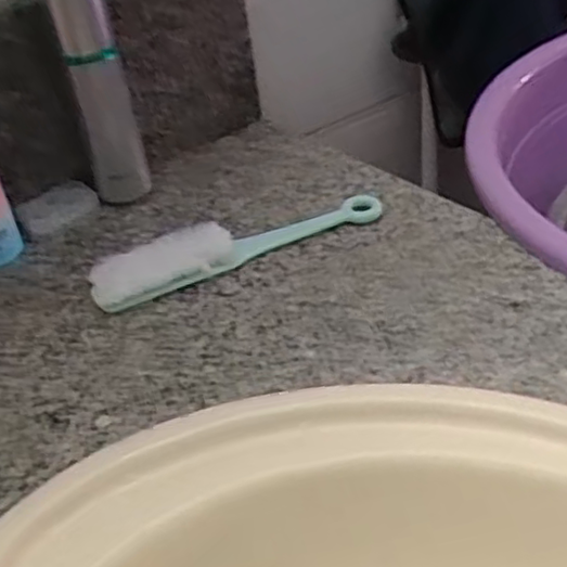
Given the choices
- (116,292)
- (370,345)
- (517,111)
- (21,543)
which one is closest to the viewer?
(21,543)

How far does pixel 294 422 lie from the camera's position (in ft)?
1.233

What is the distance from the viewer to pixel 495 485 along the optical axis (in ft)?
1.156

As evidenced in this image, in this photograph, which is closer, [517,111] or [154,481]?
[154,481]

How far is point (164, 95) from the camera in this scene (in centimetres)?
62.4

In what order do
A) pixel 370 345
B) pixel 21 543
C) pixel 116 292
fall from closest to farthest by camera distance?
pixel 21 543, pixel 370 345, pixel 116 292

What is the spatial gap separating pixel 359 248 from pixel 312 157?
0.141 metres

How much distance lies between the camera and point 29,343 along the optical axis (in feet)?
1.535

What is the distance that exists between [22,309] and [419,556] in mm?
297

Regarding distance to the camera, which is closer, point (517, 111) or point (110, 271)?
point (110, 271)

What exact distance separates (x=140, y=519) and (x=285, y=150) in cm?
37.5

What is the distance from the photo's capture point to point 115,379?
1.421 ft

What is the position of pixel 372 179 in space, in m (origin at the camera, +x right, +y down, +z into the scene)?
(0.069, -0.080, 0.581)

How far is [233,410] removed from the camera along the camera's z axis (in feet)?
1.257

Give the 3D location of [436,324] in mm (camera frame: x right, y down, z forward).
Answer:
(90, 24, 440)

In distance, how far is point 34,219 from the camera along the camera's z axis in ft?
1.861

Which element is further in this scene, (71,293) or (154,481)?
(71,293)

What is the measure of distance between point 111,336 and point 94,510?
0.138 metres

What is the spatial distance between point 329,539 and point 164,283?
0.204 meters

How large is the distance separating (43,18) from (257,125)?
222mm

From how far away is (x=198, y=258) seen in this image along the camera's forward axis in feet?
1.627

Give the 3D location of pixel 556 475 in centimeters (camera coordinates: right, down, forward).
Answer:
(12.7, 8.9, 34.4)

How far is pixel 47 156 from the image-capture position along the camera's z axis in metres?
0.575
